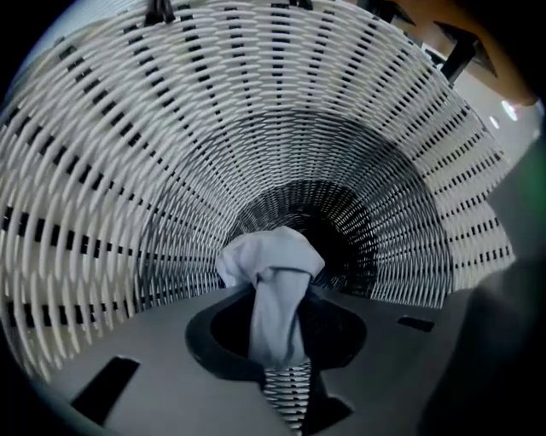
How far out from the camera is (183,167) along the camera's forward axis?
103 mm

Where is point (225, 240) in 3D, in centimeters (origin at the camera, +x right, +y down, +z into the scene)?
(-8.2, 3.7, 21.7)

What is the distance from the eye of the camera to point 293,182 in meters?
0.257

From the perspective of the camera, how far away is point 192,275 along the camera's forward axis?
0.144 metres

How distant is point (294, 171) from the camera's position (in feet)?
0.773

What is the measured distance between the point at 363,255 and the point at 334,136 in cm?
27.7

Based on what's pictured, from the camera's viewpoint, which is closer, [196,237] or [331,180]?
[196,237]

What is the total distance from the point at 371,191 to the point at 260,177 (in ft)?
0.777

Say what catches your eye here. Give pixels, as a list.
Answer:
- pale grey cloth (274, 272)

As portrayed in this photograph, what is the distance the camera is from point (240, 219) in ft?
0.770

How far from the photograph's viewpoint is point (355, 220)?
11.99 inches

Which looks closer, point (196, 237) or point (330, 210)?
point (196, 237)

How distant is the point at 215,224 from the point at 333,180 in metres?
0.253

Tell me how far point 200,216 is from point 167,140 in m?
0.094

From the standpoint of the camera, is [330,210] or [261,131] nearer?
[261,131]

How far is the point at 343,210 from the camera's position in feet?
1.059

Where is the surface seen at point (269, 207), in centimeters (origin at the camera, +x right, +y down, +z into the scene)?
(-0.8, -2.8, 28.8)

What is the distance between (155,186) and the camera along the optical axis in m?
0.081
